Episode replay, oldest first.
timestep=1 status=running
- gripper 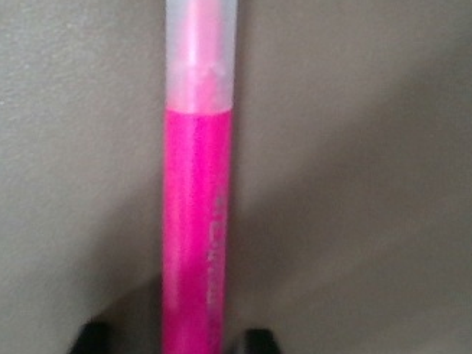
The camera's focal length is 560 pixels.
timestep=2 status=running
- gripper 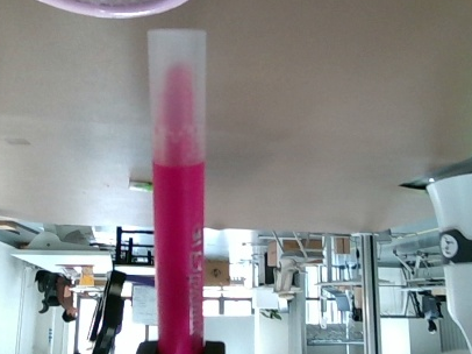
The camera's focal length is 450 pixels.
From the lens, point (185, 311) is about 14 cm away.
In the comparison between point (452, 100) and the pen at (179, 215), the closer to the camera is the pen at (179, 215).
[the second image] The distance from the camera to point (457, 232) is 77 cm.
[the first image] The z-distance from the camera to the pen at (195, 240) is 13 cm.
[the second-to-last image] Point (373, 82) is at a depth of 13 cm.
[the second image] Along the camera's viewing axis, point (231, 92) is 48 cm out.
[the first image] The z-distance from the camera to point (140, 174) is 14 cm.
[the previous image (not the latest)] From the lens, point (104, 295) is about 15 cm away.
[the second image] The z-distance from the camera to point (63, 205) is 104 cm.
